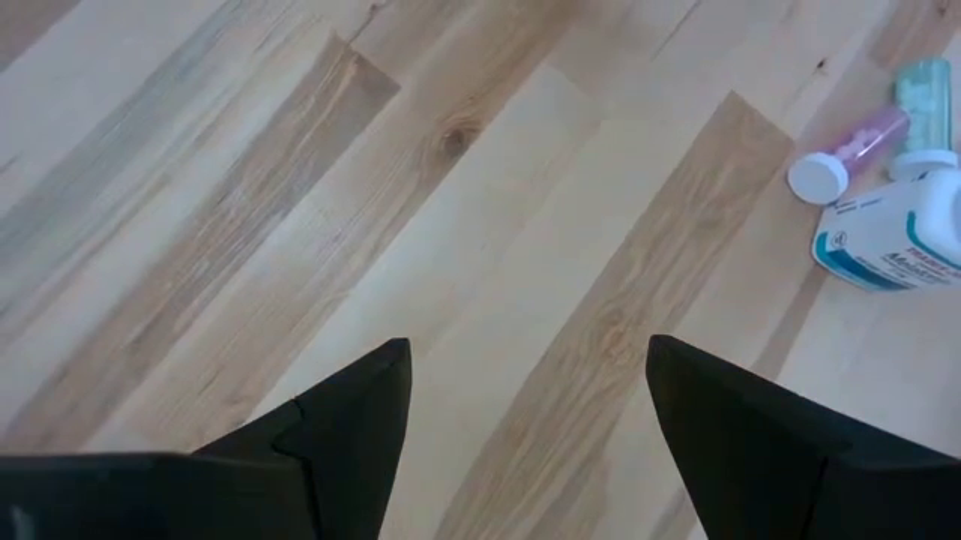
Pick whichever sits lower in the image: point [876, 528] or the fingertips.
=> In the image, point [876, 528] appears lower than the fingertips.
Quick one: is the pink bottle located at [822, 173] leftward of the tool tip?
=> no
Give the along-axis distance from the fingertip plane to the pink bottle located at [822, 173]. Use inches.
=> 5.9 in or so.
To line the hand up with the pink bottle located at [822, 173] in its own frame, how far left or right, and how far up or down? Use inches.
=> The alignment correction needed for the pink bottle located at [822, 173] in gripper coordinates is 6.3 in to the right and 0.8 in up.
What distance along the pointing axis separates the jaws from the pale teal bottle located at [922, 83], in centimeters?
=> Roughly 19.1 cm.
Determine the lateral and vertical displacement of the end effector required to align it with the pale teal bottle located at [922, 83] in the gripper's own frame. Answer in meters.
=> Move the gripper 0.231 m to the right and 0.064 m up.
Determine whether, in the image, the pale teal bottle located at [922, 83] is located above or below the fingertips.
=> In the image, the pale teal bottle located at [922, 83] is above the fingertips.
